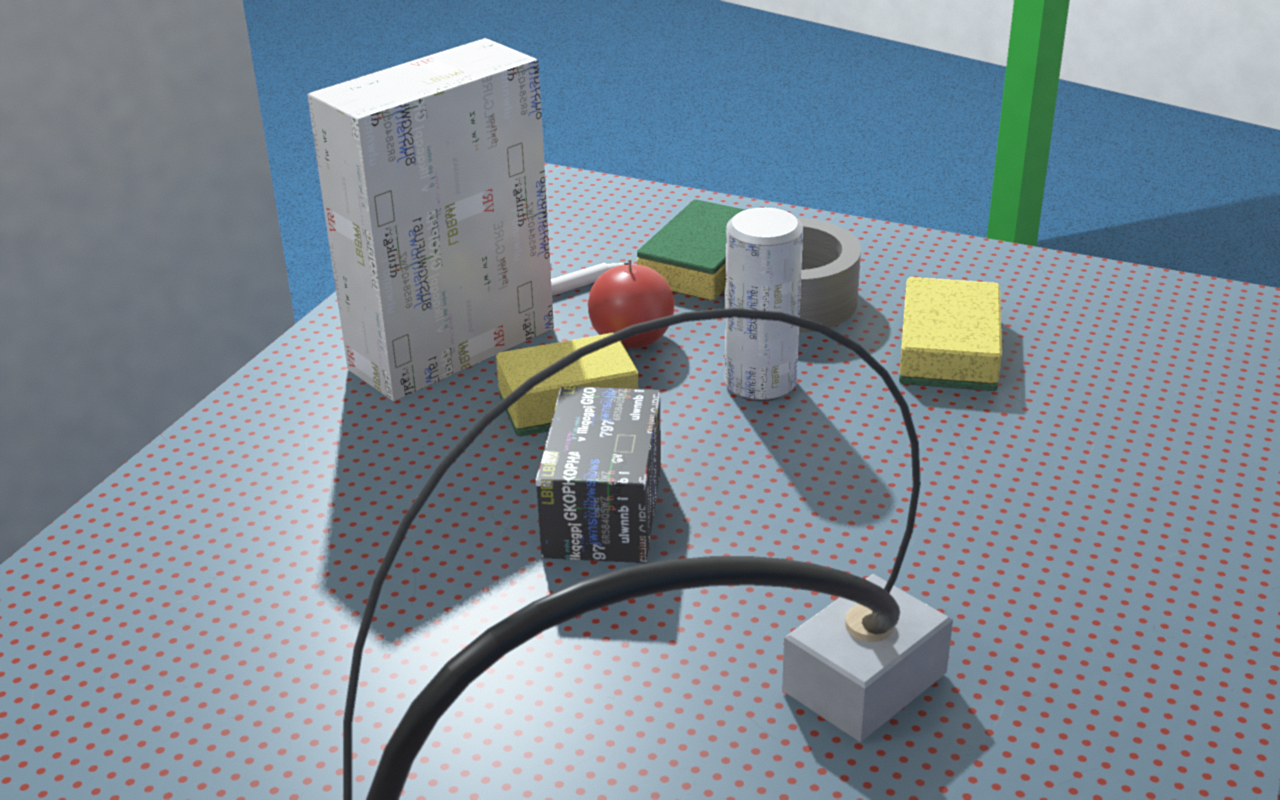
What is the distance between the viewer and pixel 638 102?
3417 mm

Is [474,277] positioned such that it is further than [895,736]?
Yes

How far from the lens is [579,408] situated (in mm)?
1011

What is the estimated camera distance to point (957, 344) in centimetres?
112.7

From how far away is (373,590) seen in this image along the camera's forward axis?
0.62 m

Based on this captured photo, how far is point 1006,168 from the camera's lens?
2.47 m

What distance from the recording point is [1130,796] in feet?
2.64

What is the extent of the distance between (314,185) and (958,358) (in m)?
2.19

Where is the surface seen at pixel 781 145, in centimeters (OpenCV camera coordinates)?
(29.3, -52.8, 320.7)

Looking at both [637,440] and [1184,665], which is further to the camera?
[637,440]

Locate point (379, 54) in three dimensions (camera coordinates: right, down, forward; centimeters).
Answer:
(-62.3, -82.6, 369.9)

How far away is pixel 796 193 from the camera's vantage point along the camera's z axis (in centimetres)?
301.5

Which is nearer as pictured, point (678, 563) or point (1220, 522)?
point (678, 563)

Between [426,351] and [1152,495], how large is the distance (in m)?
0.52

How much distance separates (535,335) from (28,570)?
413 millimetres

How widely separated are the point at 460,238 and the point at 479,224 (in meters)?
0.02

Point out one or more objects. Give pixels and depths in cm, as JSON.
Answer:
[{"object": "can", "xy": [767, 287], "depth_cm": 107.1}, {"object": "sponge", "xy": [692, 249], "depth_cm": 126.3}]

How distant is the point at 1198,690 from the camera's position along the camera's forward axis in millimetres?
870
